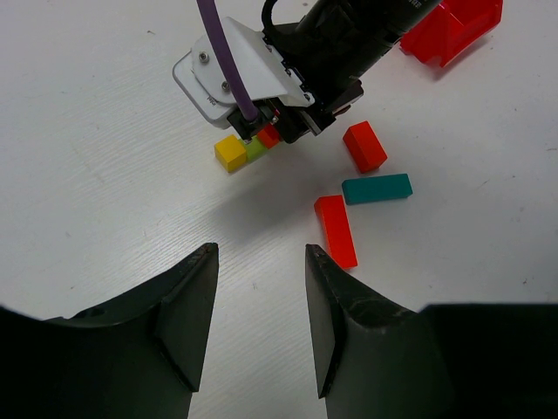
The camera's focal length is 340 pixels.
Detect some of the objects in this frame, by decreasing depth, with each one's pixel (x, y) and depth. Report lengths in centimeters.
- red plastic container: [453, 25], 40.1 cm
- green block: [384, 188], 37.8 cm
- red rectangular block: [360, 140], 37.8 cm
- green block: [255, 148], 37.1 cm
- red rectangular block: [330, 210], 34.9 cm

